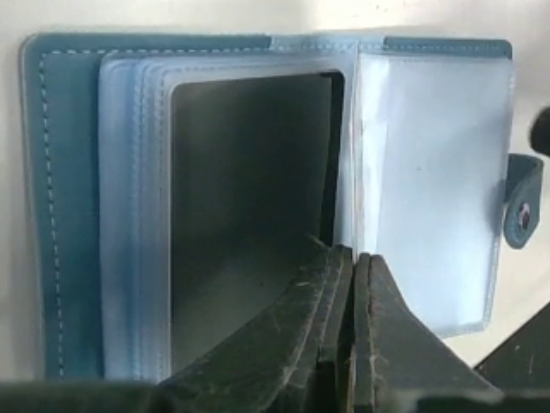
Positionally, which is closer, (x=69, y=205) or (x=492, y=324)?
(x=69, y=205)

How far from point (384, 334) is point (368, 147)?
102 mm

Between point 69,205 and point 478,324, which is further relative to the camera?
point 478,324

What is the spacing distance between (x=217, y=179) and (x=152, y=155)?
0.67 inches

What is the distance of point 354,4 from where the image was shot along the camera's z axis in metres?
0.19

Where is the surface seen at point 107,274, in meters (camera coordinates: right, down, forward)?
(-0.037, 0.015, 0.155)

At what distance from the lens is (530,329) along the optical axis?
1.082ft

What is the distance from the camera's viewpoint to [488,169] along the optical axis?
209 millimetres

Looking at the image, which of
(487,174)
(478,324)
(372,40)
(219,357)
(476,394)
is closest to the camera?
(476,394)

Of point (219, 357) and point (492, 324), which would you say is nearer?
point (219, 357)

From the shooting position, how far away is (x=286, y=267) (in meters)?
0.18

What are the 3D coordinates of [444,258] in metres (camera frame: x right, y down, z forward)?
(0.054, 0.017, 0.210)

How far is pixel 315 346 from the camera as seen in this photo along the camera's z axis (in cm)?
9.0

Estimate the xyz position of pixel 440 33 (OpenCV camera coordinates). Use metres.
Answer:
(0.054, -0.057, 0.214)

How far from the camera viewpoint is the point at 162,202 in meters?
0.15

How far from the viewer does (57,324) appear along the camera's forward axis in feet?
0.52

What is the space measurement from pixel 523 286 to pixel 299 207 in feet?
0.58

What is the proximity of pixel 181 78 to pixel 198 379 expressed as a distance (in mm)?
84

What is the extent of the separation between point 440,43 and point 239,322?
101 millimetres

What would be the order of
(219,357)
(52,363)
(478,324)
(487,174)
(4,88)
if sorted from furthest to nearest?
(478,324) → (487,174) → (52,363) → (4,88) → (219,357)

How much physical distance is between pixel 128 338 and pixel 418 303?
0.10 m

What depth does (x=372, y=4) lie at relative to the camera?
190mm

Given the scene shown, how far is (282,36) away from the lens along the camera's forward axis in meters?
0.17
